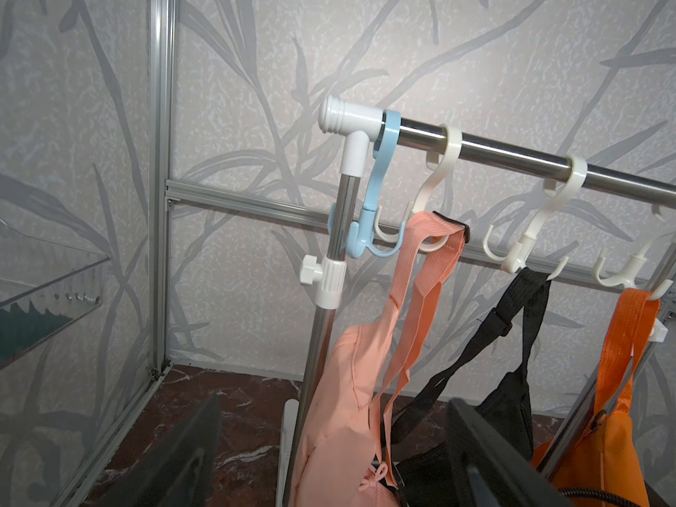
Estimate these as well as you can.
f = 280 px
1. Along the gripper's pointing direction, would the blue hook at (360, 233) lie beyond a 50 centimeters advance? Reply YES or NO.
NO
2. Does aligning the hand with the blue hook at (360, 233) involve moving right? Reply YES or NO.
YES
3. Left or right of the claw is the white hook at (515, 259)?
Right
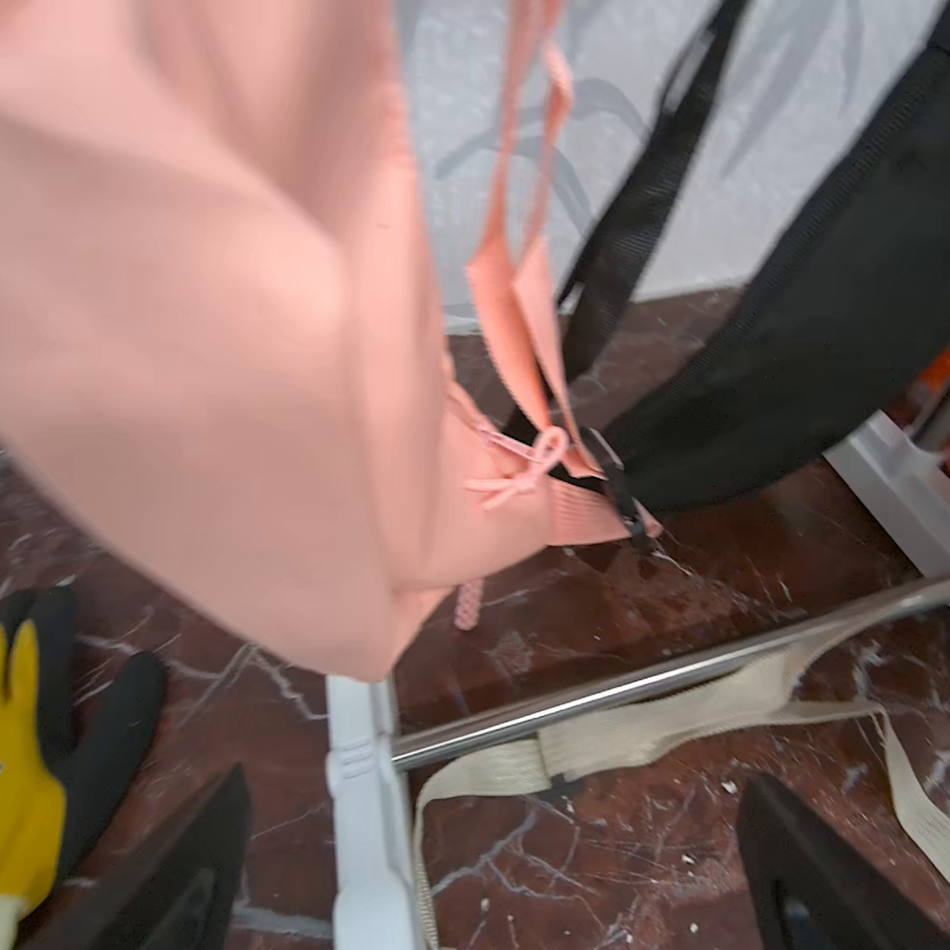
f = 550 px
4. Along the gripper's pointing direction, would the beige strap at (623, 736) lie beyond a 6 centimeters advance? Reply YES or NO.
YES
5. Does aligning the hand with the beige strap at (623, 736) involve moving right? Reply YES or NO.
YES
